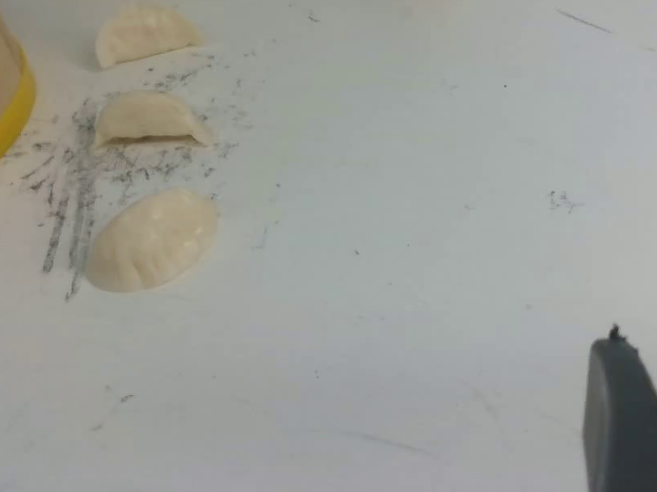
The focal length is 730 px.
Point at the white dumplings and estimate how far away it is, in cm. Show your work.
Position in the image: (150, 237)
Endpoints: (93, 284), (211, 201)
Apparent span = sqrt((211 - 93)^2 + (284 - 201)^2) = 144 px
Real span ≈ 5.6 cm
Depth = focal length * real span / apparent span = 730 * 5.6 / 144 = 28.4 cm
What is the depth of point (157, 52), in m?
0.40
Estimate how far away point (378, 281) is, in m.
0.27
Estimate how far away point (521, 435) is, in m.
0.22
